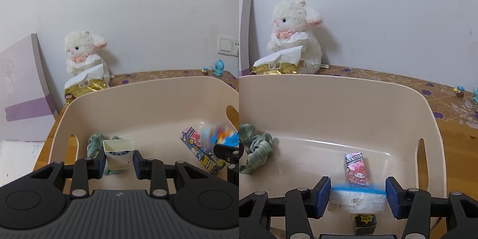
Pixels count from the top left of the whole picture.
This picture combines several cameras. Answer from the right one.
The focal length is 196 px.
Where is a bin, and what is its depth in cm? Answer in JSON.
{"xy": [308, 89], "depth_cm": 26.1}
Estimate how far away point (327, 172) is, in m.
0.274
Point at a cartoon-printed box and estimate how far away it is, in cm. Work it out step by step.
Pixel: (357, 171)
Edges: (345, 171), (365, 167)
Apparent size = √((365 − 345)² + (171 − 167)²) = 20 px
Real size ≈ 2.6 cm
Distance from the camera = focal length × real size / apparent size = 196 × 2.6 / 20 = 25.5 cm
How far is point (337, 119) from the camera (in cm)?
28.5
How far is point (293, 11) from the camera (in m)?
0.400
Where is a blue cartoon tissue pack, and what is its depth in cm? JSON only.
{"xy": [357, 200], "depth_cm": 12.7}
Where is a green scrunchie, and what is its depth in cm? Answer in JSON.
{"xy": [259, 148], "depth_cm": 26.5}
